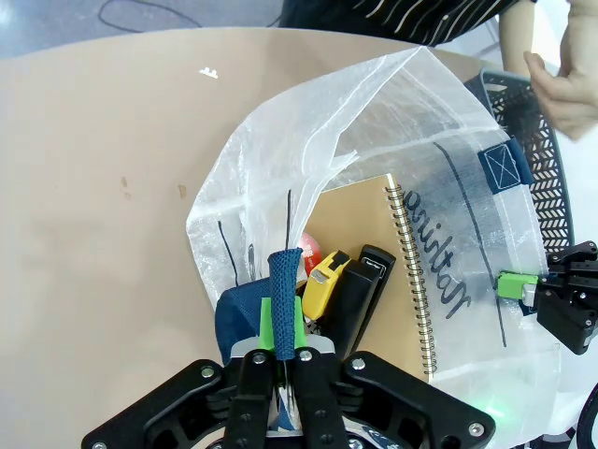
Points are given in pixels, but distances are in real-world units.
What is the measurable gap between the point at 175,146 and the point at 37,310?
22.0 cm

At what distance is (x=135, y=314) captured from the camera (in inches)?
11.89

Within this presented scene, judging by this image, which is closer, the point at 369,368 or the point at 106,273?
the point at 369,368

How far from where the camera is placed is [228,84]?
0.357 m

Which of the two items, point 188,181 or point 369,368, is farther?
point 188,181

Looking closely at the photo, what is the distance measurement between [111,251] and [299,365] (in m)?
0.263

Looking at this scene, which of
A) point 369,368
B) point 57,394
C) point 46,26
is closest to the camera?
point 369,368

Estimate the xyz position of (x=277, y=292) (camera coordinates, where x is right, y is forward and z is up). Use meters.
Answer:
(-0.005, 0.120, -0.022)

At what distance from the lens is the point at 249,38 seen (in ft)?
1.218

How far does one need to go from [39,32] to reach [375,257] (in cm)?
157.9

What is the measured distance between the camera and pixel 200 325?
0.328m

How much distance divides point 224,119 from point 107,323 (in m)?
0.246

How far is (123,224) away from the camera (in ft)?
0.998

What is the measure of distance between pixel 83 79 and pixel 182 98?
116 millimetres

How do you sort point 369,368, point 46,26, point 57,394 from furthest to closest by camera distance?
1. point 46,26
2. point 57,394
3. point 369,368

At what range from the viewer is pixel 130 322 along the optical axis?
0.982ft

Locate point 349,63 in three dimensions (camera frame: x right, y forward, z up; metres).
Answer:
(0.081, 0.430, 0.235)

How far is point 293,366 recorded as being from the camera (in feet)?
0.354

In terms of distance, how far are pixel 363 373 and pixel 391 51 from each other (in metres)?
0.507

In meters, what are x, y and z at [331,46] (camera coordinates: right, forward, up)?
(0.055, 0.419, 0.256)

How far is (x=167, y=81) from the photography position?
0.328m

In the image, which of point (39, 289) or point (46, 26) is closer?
point (39, 289)

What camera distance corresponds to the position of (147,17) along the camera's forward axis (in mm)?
1154
